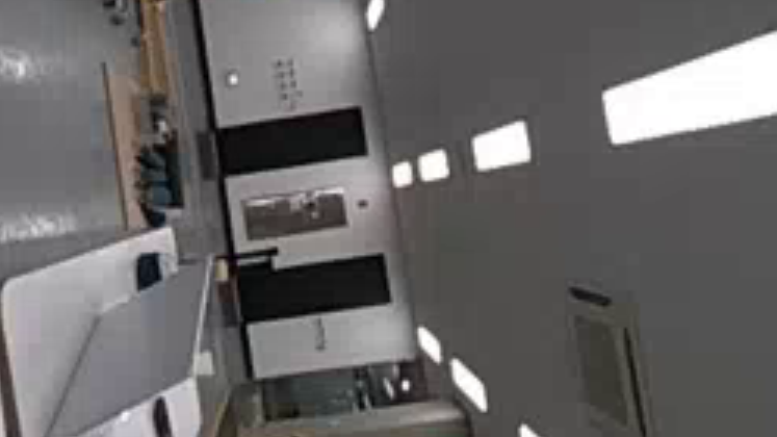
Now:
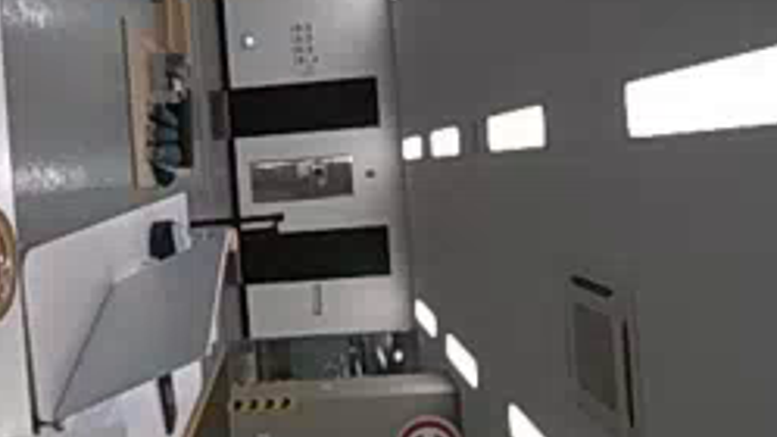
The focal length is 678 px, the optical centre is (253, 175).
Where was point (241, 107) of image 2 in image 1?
[230, 146]
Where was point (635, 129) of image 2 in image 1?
[616, 136]
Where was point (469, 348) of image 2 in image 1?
[475, 371]
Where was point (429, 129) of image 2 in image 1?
[416, 154]
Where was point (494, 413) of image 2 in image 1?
[505, 435]
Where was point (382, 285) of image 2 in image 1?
[383, 315]
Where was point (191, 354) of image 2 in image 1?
[179, 373]
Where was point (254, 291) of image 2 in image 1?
[254, 330]
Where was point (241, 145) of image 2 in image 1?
[232, 183]
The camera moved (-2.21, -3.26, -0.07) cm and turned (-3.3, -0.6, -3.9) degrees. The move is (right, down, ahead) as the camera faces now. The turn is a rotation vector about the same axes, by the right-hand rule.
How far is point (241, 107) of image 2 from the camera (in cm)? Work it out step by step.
Same point in image 1: (230, 146)
Lens distortion: small
With the camera's turn undone = (230, 146) rotated by (3.3, 0.6, 3.9) degrees = (240, 106)
Parallax in x = 240 - 241 = -1 px, too small to triangulate
Depth: about 1058.3 cm
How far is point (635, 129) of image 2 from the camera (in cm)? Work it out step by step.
Same point in image 1: (616, 136)
Lens distortion: small
With the camera's turn undone = (616, 136) rotated by (3.3, 0.6, 3.9) degrees = (630, 122)
Parallax in y = 122 - 129 = -7 px, too small to triangulate
Depth: about 324.3 cm
